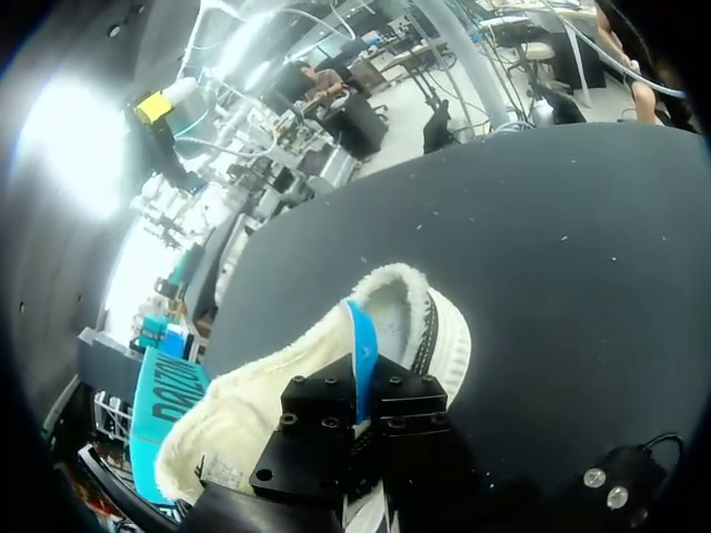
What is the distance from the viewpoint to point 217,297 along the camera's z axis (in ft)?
3.344

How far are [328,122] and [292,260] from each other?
1974 millimetres

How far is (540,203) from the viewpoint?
126 millimetres

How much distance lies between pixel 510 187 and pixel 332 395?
18.4 centimetres

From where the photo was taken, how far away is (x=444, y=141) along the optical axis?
0.870 metres

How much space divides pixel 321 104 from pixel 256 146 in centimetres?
74.1

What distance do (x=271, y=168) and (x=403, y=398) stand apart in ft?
12.754

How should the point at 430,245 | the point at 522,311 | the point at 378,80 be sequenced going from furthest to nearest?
the point at 378,80
the point at 430,245
the point at 522,311

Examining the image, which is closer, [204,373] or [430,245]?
[430,245]

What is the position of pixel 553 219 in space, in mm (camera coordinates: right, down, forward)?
(128, -37, 116)

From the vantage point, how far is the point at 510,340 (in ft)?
0.361

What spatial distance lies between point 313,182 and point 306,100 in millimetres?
914

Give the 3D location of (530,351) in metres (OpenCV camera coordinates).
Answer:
(0.092, 0.042, 0.099)

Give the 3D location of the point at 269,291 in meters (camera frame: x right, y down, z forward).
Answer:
(-0.141, 0.026, 0.335)

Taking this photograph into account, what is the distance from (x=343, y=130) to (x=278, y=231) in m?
1.837

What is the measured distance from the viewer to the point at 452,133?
2.939 feet

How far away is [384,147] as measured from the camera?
1947 mm

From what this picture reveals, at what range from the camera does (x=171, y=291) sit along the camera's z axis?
389.1 cm

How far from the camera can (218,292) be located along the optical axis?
3.379 feet

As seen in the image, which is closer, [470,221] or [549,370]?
[549,370]

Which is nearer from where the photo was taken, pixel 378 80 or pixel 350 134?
pixel 350 134

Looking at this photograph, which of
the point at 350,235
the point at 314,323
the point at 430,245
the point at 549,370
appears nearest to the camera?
the point at 549,370

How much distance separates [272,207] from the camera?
3.018 metres
